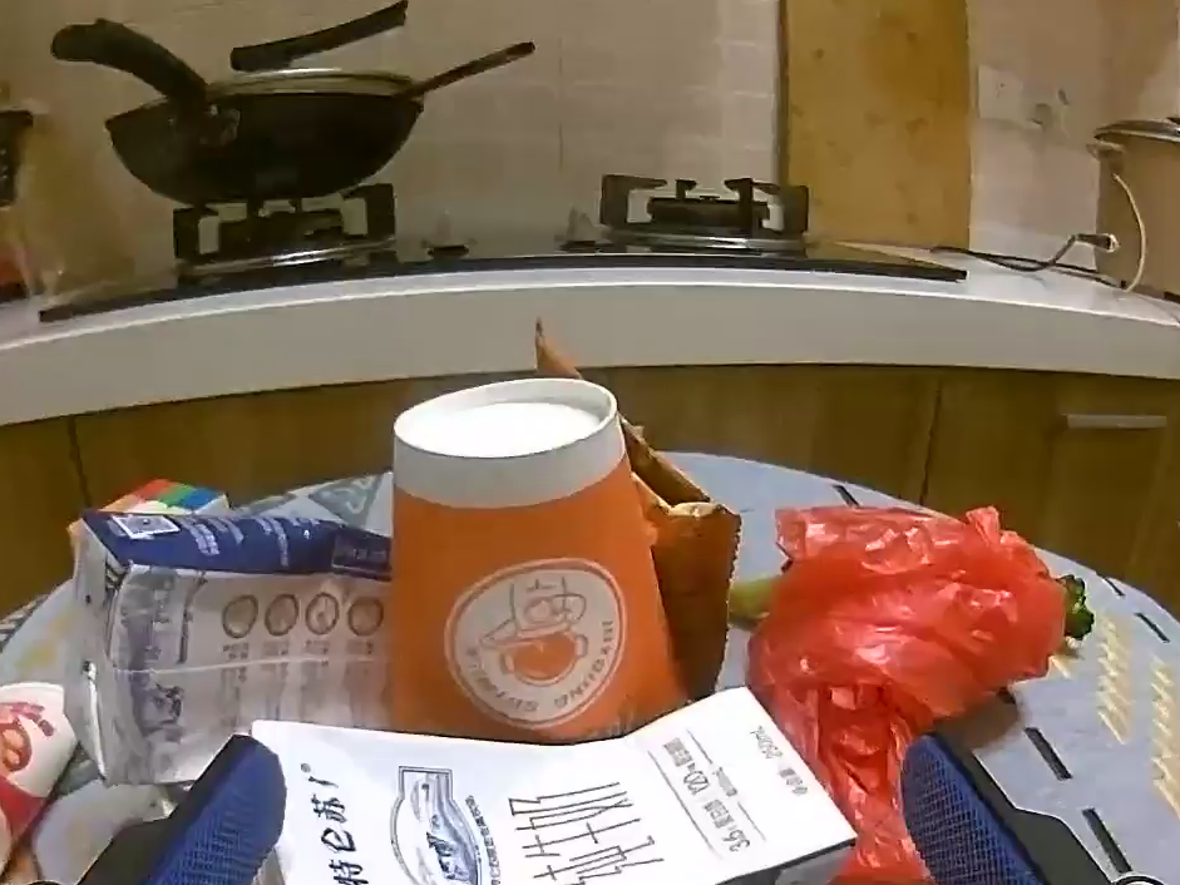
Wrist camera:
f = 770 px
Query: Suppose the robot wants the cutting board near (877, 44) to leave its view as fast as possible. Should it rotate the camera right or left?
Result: left
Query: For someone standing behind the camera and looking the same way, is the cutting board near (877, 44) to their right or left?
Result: right
